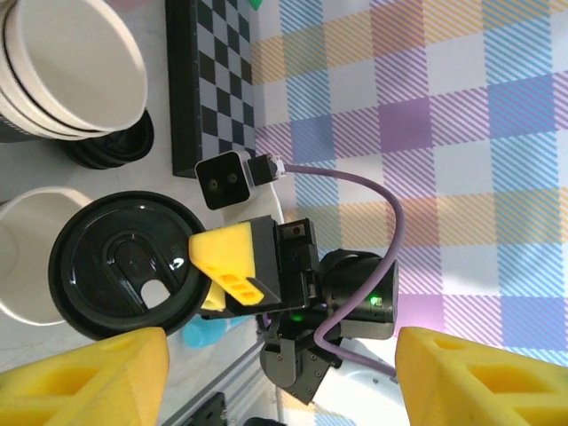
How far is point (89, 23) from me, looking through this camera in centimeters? 22.3
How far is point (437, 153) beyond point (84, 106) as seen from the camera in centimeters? 39.0
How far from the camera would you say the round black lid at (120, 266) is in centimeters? 19.0
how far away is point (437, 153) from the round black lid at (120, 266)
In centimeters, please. 57.0
